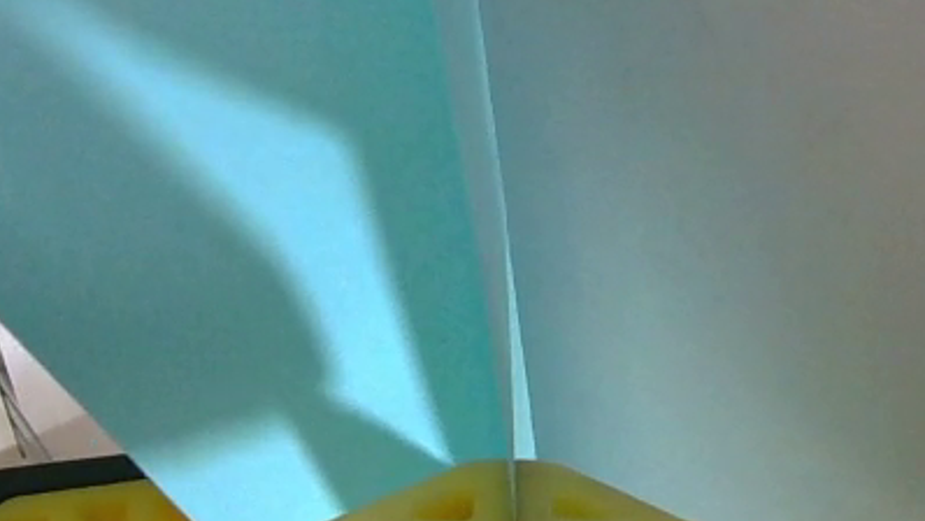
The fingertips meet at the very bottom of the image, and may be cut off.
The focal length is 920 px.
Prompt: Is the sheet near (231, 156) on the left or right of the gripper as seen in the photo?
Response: Left, I think.

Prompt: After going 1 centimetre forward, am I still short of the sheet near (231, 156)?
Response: Yep

